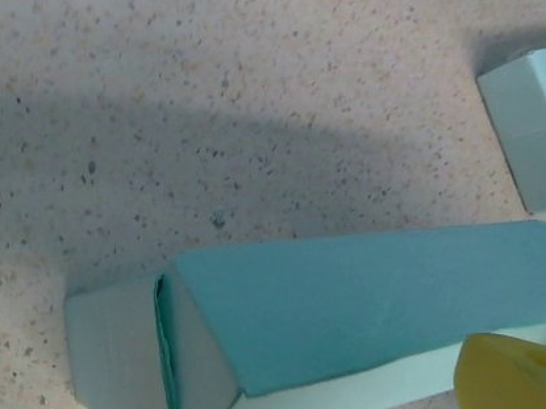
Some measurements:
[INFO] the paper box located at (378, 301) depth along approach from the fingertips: 1.3 inches
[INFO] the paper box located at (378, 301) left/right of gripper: right
